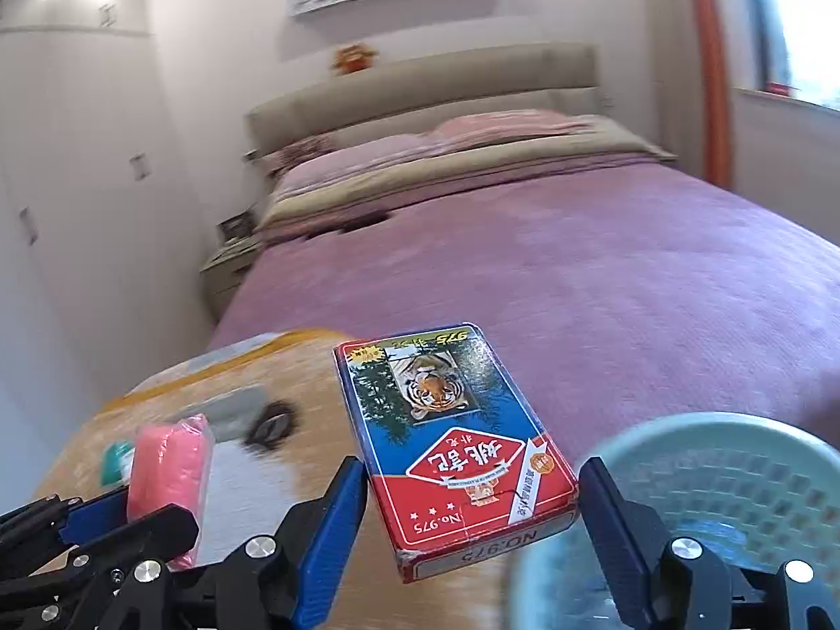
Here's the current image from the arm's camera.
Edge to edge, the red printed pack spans 5.4 cm.
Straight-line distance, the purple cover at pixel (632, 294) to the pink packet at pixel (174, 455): 75.4 cm.
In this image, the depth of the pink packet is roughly 13.2 cm.
